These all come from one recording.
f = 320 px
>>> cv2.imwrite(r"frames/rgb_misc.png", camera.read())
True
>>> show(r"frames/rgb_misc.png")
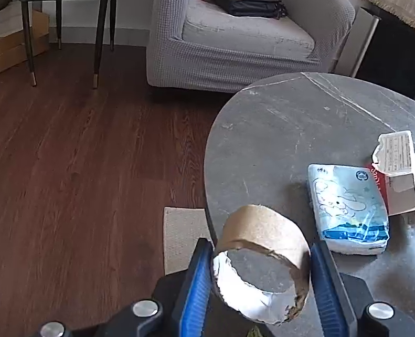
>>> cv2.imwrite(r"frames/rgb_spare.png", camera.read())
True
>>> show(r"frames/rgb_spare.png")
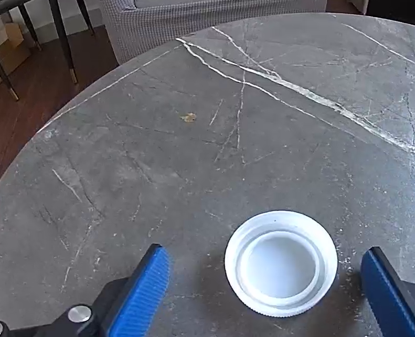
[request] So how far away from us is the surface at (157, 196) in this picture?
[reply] Close to 148 mm.
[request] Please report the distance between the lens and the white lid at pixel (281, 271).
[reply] About 115 mm.
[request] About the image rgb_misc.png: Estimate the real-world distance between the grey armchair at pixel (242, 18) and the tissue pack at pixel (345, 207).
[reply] Straight line: 1041 mm.
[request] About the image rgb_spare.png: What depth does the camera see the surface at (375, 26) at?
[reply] That's 221 mm.
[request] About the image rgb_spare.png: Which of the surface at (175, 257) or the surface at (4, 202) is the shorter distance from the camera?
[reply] That would be the surface at (175, 257).
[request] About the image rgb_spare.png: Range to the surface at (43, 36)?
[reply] Depth: 1415 mm.
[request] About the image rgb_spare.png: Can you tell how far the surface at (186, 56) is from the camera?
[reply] Looks like 215 mm.
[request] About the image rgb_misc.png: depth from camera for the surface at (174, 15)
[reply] Roughly 942 mm from the viewpoint.
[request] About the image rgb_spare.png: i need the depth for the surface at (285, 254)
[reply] Approximately 118 mm.
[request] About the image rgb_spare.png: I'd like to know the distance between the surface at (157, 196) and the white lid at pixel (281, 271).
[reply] It's about 65 mm.
